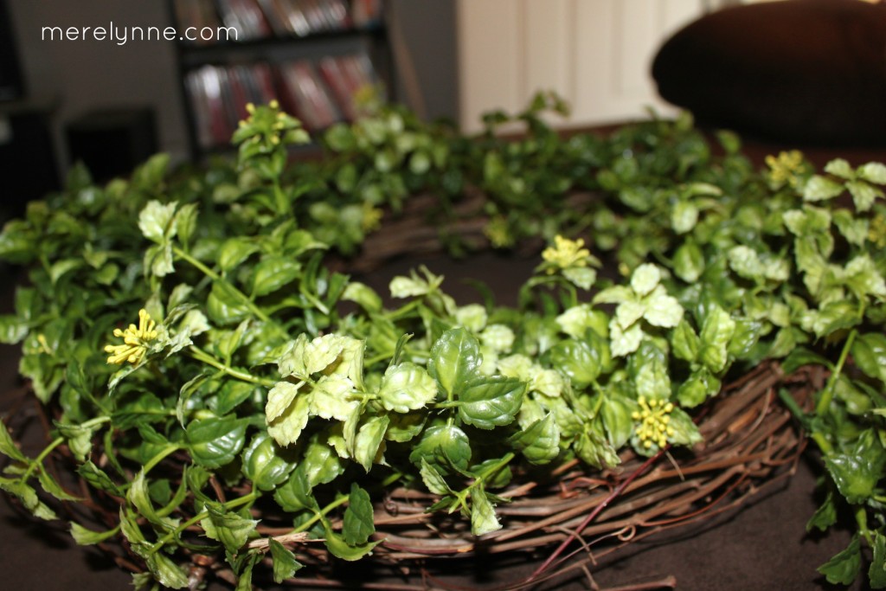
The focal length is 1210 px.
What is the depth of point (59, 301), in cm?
87.9
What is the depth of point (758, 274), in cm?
81.2
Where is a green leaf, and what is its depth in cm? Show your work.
Position in the image: (453, 360)
Edges: (445, 392), (463, 328)
Apparent size = √((463 − 445)² + (392 − 328)²) = 66 px
True size ≈ 3.6 cm
Depth = focal length × true size / apparent size = 1210 × 3.6 / 66 = 66.0 cm
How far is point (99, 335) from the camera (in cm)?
81.8
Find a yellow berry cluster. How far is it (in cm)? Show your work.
Position in the image: (653, 421)
Edges: (651, 399), (655, 444)
Apparent size = √((655 − 651)² + (444 − 399)²) = 45 px
True size ≈ 2.7 cm
Depth = focal length × true size / apparent size = 1210 × 2.7 / 45 = 72.6 cm
